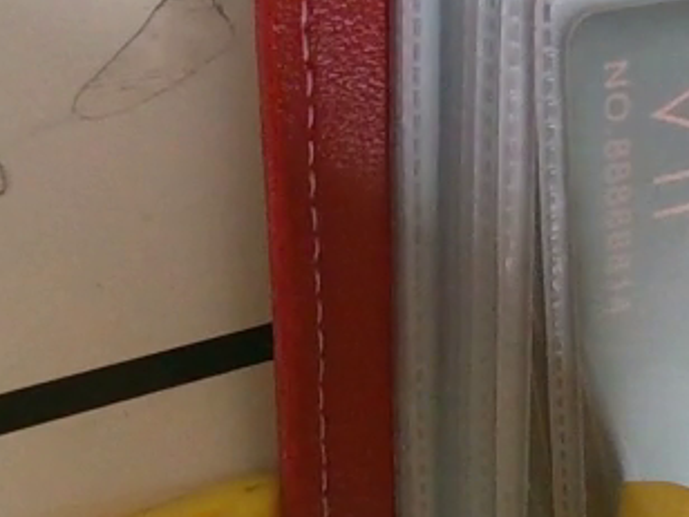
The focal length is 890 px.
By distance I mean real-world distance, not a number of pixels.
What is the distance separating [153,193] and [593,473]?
5.2cm

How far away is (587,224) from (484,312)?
1.3 cm

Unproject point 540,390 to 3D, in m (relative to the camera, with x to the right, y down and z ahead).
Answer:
(0.019, 0.013, 0.086)

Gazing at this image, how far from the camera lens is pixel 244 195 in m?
0.09

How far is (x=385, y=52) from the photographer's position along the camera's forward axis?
0.08m

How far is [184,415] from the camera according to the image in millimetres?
90

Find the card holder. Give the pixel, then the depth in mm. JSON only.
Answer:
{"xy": [403, 218], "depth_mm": 82}

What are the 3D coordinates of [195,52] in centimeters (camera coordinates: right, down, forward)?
(-1.3, -1.8, 7.9)

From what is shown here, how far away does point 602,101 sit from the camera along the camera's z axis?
0.08 m

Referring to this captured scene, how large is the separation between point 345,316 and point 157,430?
0.02m

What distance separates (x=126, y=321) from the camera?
0.09m

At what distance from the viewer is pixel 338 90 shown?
7.8cm

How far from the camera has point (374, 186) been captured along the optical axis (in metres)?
0.08

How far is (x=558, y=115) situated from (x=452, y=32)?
0.47 inches

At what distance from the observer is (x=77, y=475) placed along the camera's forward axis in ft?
0.29
